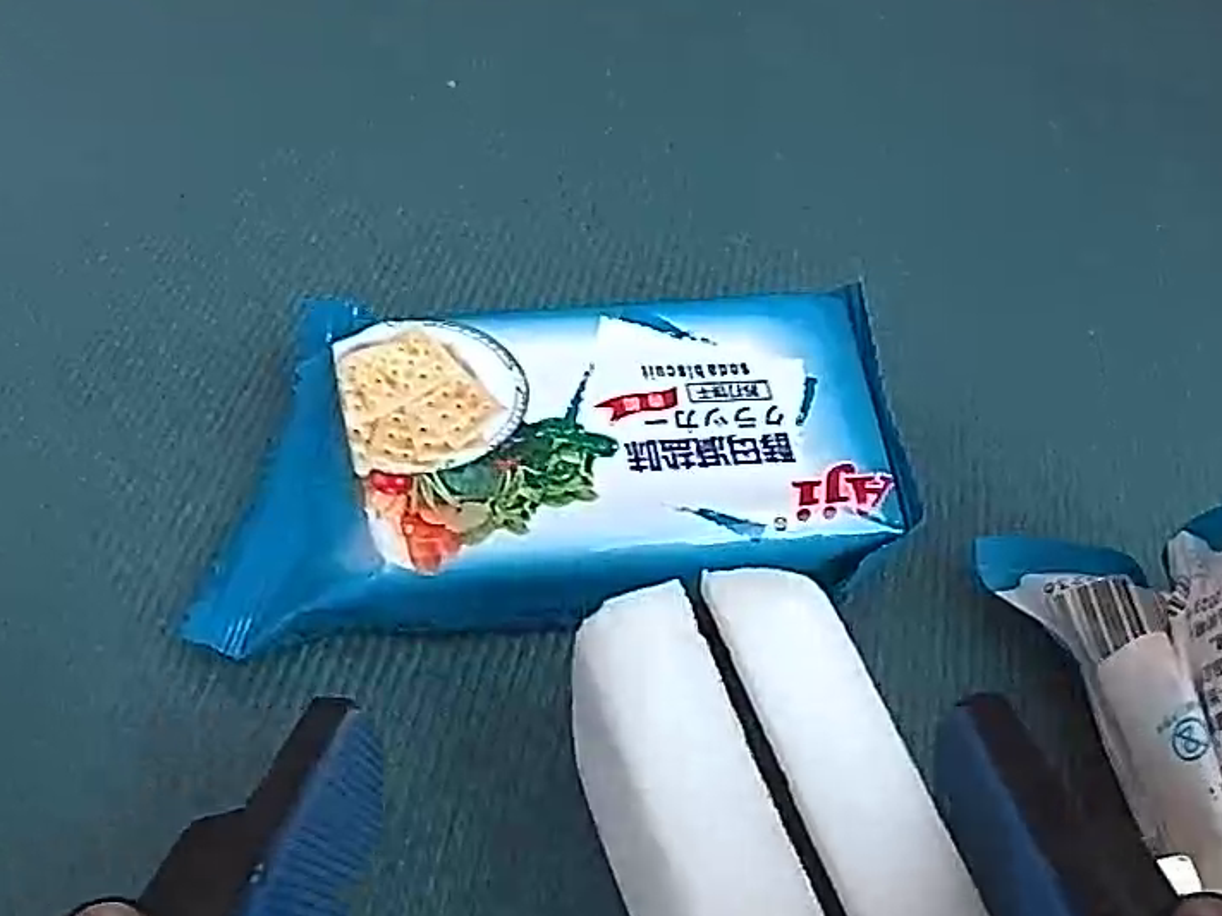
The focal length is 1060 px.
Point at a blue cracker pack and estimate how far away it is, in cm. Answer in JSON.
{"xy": [463, 473], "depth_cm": 14.0}
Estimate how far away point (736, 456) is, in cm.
14.9
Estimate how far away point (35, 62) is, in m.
0.223
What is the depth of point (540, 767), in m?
0.139
